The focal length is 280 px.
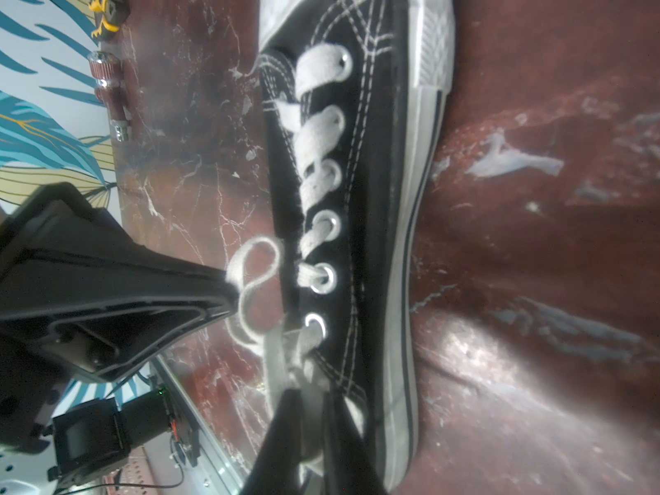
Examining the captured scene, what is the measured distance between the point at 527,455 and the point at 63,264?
186mm

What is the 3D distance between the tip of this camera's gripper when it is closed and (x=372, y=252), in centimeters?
5.3

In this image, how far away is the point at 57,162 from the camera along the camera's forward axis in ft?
1.627

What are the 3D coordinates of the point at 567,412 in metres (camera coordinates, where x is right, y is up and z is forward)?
(0.078, -0.051, 0.099)

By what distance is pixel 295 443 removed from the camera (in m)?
0.070

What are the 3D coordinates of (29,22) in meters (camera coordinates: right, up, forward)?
(-0.523, 0.365, 0.439)

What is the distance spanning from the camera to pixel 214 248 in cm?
26.4

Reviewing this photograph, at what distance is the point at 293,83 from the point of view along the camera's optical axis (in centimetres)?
10.5

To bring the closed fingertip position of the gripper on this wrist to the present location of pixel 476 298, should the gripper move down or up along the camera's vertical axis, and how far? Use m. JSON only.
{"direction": "up", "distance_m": 0.031}

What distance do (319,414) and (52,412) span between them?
125 millimetres

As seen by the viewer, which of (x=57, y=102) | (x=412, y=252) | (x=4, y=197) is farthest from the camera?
(x=57, y=102)

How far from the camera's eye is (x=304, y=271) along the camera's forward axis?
0.308 ft

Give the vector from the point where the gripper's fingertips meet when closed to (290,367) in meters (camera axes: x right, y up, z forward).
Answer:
(-0.008, 0.010, 0.002)

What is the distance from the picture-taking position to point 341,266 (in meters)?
0.095

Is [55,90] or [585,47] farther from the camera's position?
[55,90]

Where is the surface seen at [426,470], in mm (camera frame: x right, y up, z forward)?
(46, -100, 140)

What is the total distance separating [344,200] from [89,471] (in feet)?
1.508

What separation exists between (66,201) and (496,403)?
213 millimetres

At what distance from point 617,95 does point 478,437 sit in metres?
0.119

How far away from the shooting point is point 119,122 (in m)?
0.388

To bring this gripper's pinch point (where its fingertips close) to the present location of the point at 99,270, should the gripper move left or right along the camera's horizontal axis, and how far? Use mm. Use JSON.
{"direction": "left", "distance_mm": 82}

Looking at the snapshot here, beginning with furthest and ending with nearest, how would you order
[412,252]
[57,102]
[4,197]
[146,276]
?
[57,102] → [4,197] → [412,252] → [146,276]

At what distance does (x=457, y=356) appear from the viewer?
12.1cm

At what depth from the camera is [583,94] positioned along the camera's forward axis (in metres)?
0.085

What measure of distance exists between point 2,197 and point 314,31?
683mm

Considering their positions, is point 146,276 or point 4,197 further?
point 4,197

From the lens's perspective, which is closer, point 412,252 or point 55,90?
point 412,252
